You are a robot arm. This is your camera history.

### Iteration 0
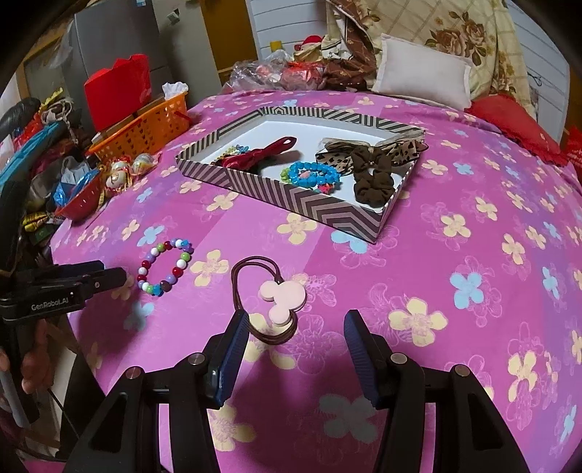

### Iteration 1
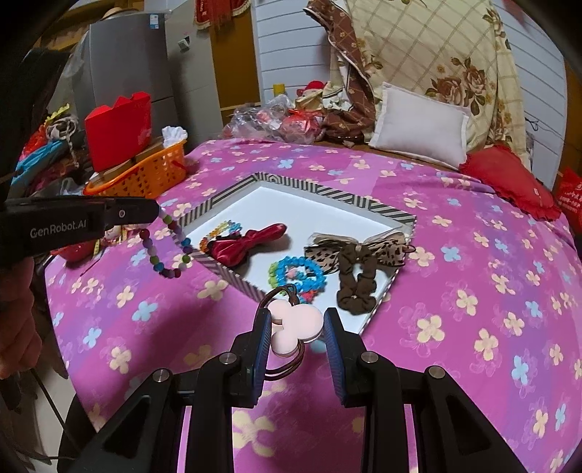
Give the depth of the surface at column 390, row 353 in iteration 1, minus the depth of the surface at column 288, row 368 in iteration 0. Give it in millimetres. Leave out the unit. 58
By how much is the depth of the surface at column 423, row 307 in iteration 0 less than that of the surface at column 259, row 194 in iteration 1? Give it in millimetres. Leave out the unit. 295
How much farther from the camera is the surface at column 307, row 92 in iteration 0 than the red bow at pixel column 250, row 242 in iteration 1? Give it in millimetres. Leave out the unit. 302
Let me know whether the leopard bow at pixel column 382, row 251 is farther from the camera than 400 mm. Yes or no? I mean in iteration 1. no
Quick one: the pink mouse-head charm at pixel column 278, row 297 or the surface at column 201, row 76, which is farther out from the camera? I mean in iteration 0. surface at column 201, row 76
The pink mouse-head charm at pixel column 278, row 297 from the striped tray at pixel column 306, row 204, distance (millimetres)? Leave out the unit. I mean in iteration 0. 88
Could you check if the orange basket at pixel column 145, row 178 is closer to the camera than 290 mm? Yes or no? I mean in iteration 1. no
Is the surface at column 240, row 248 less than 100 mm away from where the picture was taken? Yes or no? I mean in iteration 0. no
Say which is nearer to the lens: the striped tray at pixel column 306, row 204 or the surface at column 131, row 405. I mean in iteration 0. surface at column 131, row 405
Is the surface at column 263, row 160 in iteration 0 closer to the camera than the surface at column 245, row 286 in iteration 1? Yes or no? no
